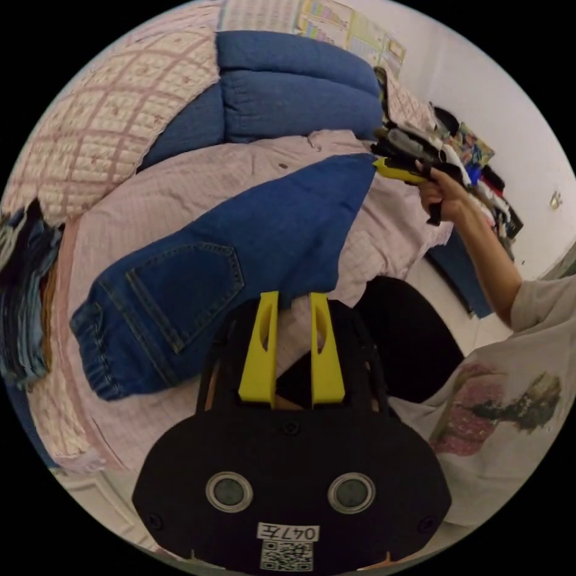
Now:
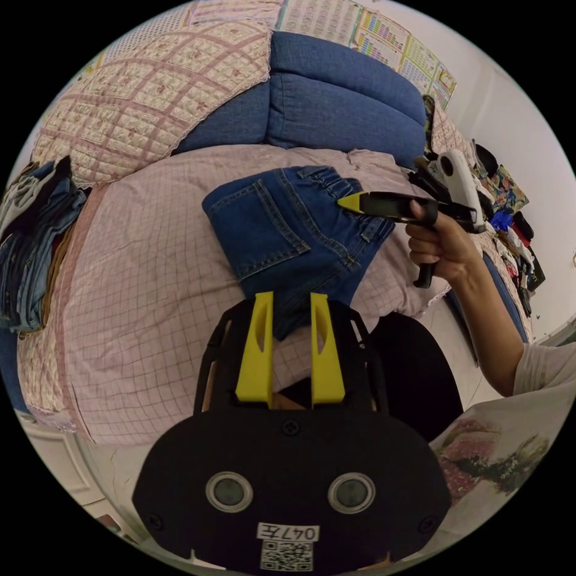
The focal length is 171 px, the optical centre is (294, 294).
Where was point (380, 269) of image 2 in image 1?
[358, 240]
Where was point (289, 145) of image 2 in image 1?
[250, 139]
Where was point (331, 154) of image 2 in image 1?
[292, 140]
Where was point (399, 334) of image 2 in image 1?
[387, 294]
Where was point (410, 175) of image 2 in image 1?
[372, 146]
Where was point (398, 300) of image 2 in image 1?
[380, 265]
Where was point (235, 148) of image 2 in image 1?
[197, 152]
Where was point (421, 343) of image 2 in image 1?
[409, 298]
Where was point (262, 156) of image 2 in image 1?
[226, 155]
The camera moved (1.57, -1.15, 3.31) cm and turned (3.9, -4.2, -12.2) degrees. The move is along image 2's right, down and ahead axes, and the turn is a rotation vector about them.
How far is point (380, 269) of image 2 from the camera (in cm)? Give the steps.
Match in image 1: (358, 240)
Lens distortion: too large to triangulate
Depth by eye ≈ 43.3 cm
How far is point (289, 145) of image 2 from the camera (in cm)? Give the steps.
Match in image 1: (250, 139)
Lens distortion: too large to triangulate
Depth by eye ≈ 75.7 cm
